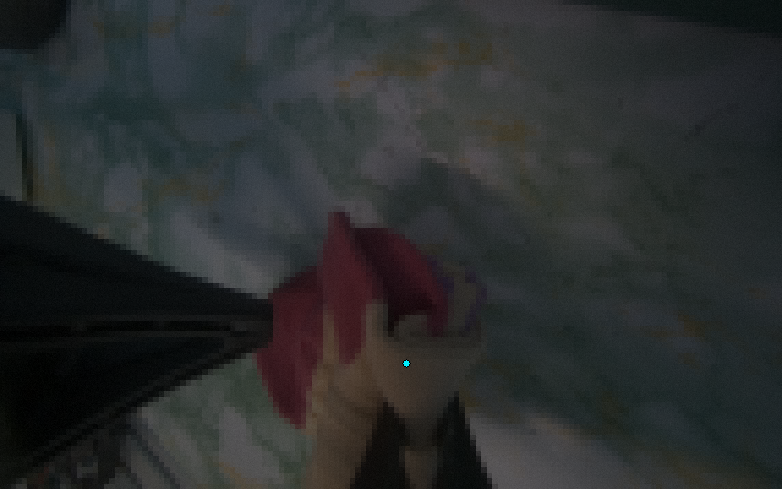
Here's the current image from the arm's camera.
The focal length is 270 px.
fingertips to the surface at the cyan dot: Left: 0.0 cm, up: 3.4 cm, back: 1.7 cm
